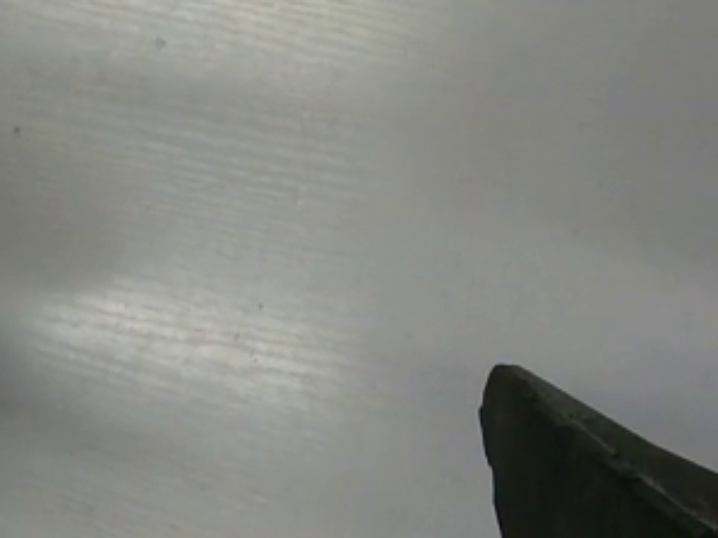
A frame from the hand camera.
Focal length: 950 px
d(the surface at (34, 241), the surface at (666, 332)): 22 centimetres
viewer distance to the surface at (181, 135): 32 centimetres
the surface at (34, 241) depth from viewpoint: 34 centimetres
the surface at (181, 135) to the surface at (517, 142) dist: 11 centimetres
